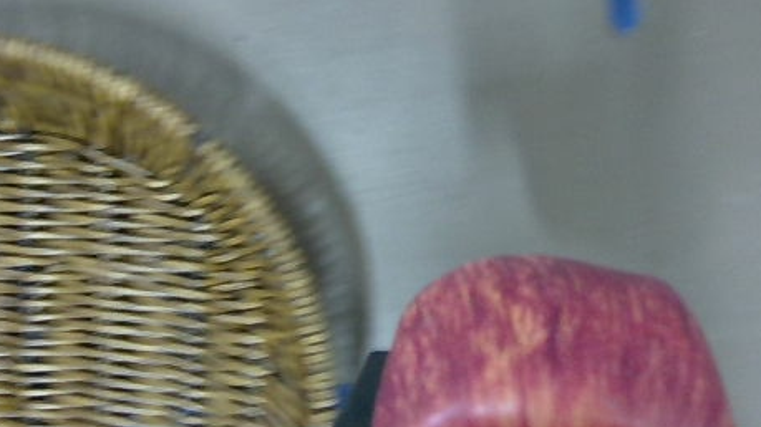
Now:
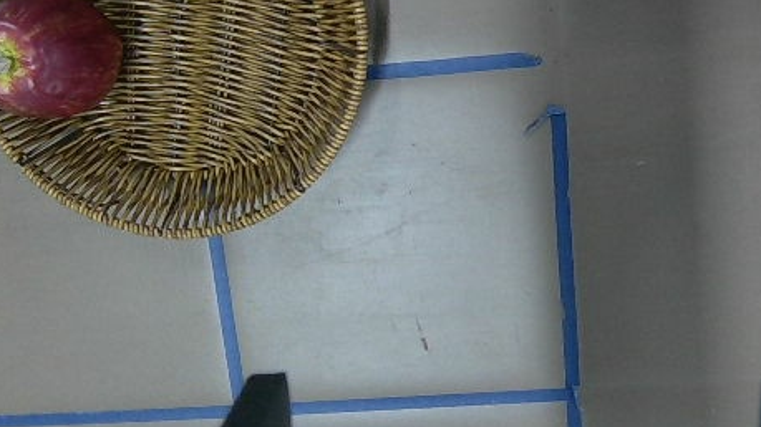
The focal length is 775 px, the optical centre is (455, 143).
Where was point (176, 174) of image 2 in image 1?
out of view
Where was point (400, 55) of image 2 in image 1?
hidden
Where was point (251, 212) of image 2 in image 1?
out of view
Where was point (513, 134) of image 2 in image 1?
out of view
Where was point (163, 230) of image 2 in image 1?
out of view
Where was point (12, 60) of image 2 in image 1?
out of view
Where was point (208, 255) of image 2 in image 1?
out of view
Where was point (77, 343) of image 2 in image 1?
out of view
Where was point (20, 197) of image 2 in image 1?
out of view
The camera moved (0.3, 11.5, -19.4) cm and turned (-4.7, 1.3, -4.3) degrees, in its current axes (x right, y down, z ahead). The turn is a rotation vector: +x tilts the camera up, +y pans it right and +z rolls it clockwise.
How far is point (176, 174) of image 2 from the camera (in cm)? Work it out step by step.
In image 1: out of view, so can't triangulate
Estimated depth ≈ 50.8 cm
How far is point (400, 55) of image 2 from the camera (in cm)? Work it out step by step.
In image 1: hidden, so can't triangulate
Estimated depth ≈ 49.4 cm
